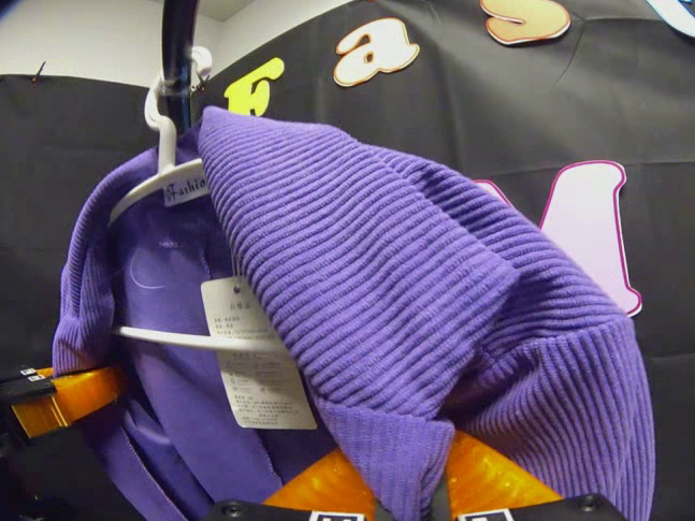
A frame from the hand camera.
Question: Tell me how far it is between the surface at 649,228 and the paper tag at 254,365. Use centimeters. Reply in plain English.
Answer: I'd say 54.1 cm.

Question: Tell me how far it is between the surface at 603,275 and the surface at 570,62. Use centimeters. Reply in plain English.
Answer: I'd say 45.2 cm.

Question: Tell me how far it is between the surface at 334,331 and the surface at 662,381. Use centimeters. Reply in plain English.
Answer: I'd say 56.4 cm.

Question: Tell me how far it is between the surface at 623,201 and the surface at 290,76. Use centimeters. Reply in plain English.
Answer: I'd say 86.9 cm.

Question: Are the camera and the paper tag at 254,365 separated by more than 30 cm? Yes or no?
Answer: No.

